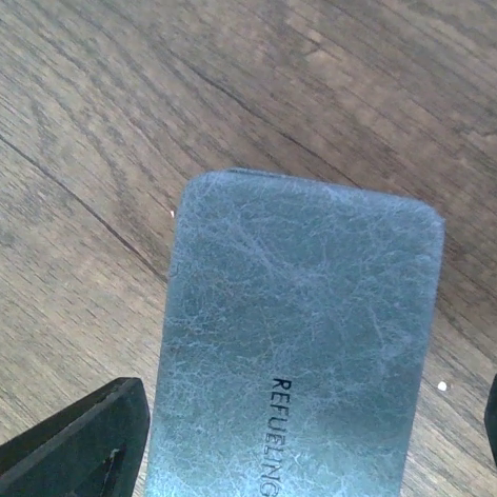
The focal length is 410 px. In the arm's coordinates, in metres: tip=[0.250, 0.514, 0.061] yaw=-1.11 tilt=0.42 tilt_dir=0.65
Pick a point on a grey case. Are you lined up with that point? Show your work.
Grey case: pixel (301, 297)
Where the gripper would land: (318, 393)
Offset right in the picture ≈ -0.004 m
Offset up in the picture ≈ 0.024 m
Picture right, in the arm's axes = (cos(yaw), sin(yaw)) = (cos(-1.11), sin(-1.11)) = (0.445, -0.896)
Picture up, in the arm's axes = (-sin(yaw), cos(yaw)) = (0.896, 0.445)
Move = offset right × picture right + offset up × picture up = -0.004 × (0.445, -0.896) + 0.024 × (0.896, 0.445) = (0.020, 0.014) m
Target = tip + move = (0.250, 0.514) + (0.020, 0.014) = (0.270, 0.528) m
Distance to move = √(0.020² + 0.014²) = 0.024 m
Lined up (within 0.02 m)? 0.024 ≥ 0.02, so no
